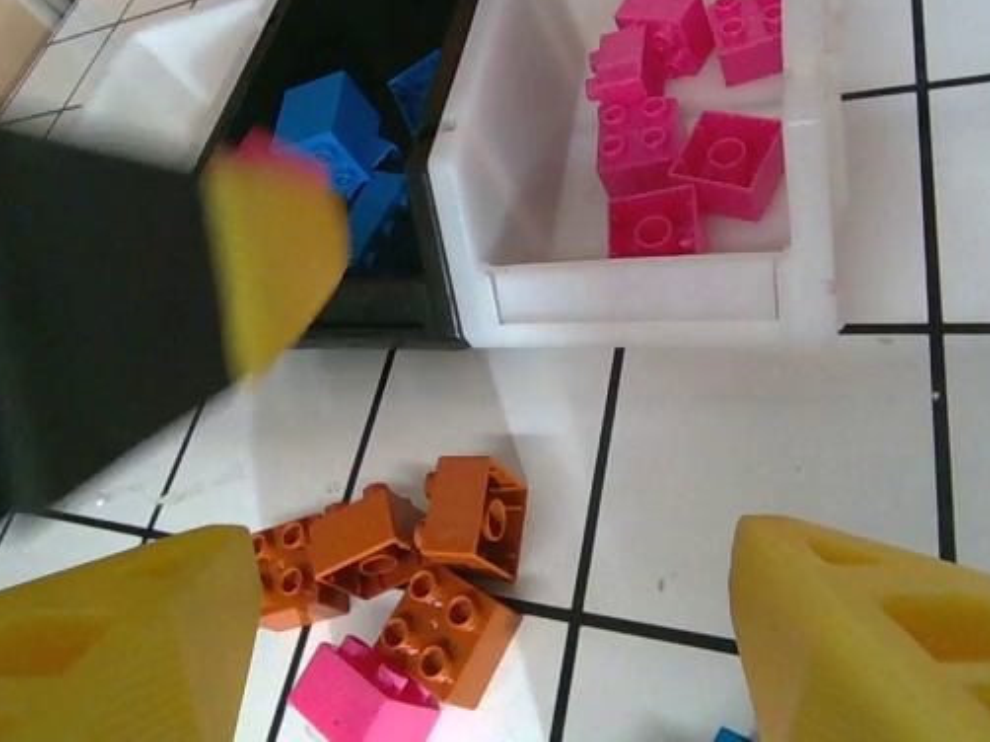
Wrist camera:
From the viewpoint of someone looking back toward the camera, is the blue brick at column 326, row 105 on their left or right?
right
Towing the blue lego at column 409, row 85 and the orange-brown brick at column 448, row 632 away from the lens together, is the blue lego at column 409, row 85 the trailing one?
no
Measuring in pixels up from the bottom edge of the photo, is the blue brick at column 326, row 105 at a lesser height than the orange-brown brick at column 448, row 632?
no
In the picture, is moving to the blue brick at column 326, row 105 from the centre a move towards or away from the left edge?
towards
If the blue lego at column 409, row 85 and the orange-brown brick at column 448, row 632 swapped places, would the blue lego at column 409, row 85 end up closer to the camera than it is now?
yes
